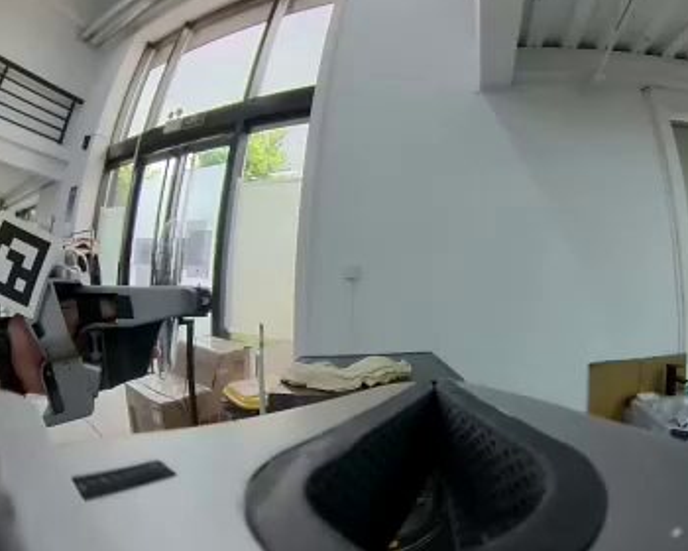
<question>Pixel 614,211 is how far from the camera? A rough figure will do.</question>
<answer>118 cm.</answer>
<question>Pixel 411,290 is how far from the camera? A rough figure will do.</question>
<answer>166 cm.</answer>
<question>Pixel 282,134 is how far from the camera? A rough figure will do.</question>
<answer>252 cm.</answer>
<question>Pixel 262,85 is how far from the camera? A rough figure will do.</question>
<answer>272 cm.</answer>
<question>Pixel 604,201 is how far from the camera? A rough figure will do.</question>
<answer>121 cm.</answer>
<question>Pixel 470,97 is how far from the camera? A rough figure will do.</question>
<answer>154 cm.</answer>
<question>Tell me the distance from the viewpoint to pixel 478,16. A rough figure will do.</question>
<answer>100 cm.</answer>
<question>distance pixel 614,211 and pixel 478,16
A rough figure will do.</question>
<answer>131 cm.</answer>
